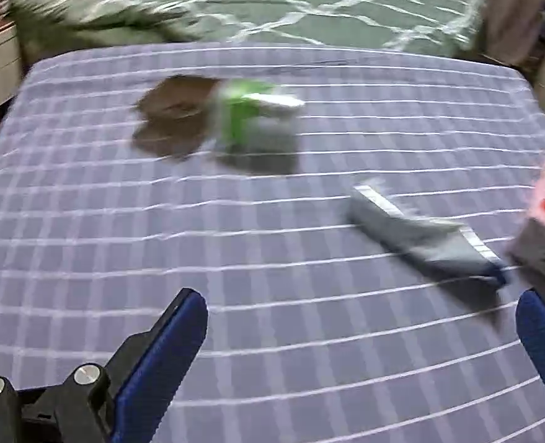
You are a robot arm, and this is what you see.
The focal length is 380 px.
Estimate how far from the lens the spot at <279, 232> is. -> 25.6 centimeters.
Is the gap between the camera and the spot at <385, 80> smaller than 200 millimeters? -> no
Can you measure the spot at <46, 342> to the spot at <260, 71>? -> It comes to 32.5 centimeters.
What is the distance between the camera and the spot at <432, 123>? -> Roughly 35.4 centimeters from the viewpoint.
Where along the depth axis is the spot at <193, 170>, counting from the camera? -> That's 29.4 centimeters.
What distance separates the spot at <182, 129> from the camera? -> The depth is 30.9 centimeters.
